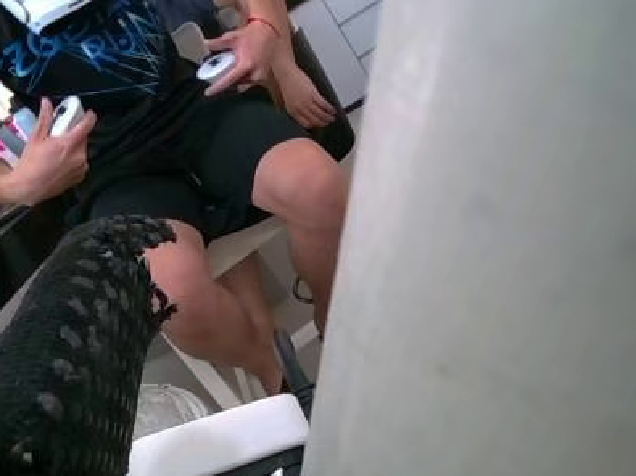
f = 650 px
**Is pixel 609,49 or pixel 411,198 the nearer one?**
pixel 609,49

